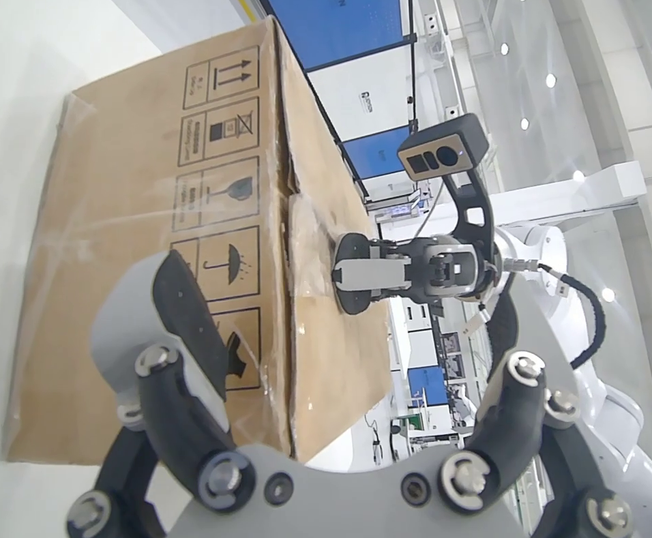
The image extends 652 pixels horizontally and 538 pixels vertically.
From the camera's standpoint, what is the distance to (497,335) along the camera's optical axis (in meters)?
0.101

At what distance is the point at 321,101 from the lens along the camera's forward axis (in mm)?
3150

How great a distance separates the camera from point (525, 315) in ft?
0.311

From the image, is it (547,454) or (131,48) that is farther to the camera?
(131,48)

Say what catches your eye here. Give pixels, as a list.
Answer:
- black cable [600,319]

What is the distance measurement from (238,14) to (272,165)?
236.7 cm

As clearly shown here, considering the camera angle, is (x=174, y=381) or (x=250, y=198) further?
(x=250, y=198)

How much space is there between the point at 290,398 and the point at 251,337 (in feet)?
0.102

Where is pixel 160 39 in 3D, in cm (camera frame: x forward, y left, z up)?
(125.5, 65.7, 90.7)

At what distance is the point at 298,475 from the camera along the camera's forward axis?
0.210ft

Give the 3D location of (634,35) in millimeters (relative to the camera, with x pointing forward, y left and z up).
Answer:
(3592, -4023, 3061)

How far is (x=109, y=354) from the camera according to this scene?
8.3 centimetres

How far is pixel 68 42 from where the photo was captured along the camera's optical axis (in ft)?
0.765

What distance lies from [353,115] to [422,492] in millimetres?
3731

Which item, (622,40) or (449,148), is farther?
(622,40)

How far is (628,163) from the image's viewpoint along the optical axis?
371.5 cm

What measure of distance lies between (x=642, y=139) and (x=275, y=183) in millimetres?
5615

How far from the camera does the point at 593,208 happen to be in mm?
4169
